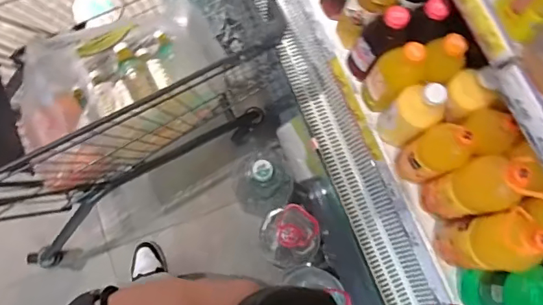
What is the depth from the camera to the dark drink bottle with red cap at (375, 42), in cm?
104.0
